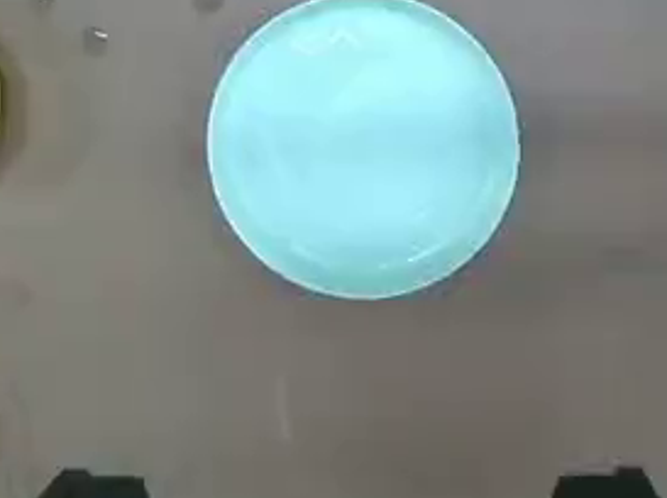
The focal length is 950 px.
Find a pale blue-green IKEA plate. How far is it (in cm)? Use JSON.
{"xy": [362, 123], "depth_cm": 57.1}
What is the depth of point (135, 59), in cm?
56.6
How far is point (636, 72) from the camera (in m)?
0.57
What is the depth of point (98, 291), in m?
0.60
